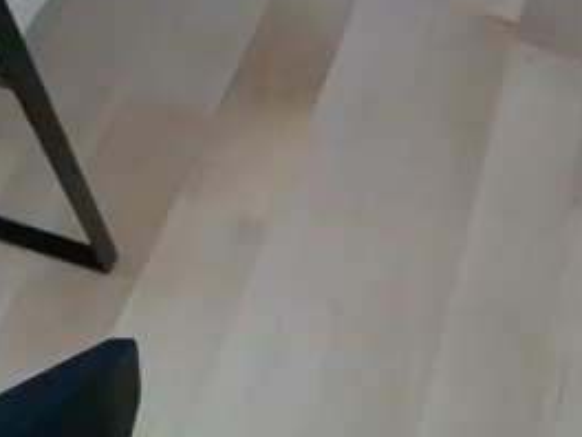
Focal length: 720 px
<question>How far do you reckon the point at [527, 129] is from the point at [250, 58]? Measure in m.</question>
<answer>Estimated: 0.155 meters.</answer>
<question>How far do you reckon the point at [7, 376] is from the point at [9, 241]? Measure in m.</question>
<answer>Estimated: 0.064 meters.</answer>
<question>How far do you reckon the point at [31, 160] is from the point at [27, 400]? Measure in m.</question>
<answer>Estimated: 0.297 meters.</answer>
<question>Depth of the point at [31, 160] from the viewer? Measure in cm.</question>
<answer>Around 35.9 centimeters.</answer>
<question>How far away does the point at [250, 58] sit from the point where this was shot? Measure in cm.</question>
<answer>Somewhere near 39.4 centimeters.</answer>
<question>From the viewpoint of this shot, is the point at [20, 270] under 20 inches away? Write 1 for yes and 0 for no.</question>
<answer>1</answer>
